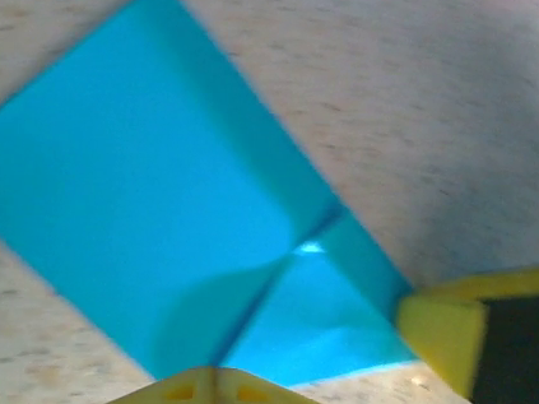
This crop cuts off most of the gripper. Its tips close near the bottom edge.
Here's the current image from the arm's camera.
**Question:** Determine whether the thin cyan-blue paper sheet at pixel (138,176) is within 20 centimetres of the end-effector fingertips. True or false?
**Answer:** true

